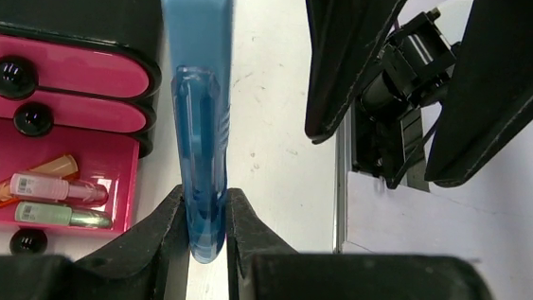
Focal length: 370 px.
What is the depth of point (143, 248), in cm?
8.5
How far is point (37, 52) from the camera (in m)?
0.246
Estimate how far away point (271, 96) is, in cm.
48.7
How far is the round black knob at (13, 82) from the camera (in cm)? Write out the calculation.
Physical size: about 2.8 cm
Opposite edges: (13, 57), (13, 99)
Size in pixels = 99 - 57 = 42 px
Distance = focal length * physical size / size in pixels = 370 * 2.8 / 42 = 24.7 cm
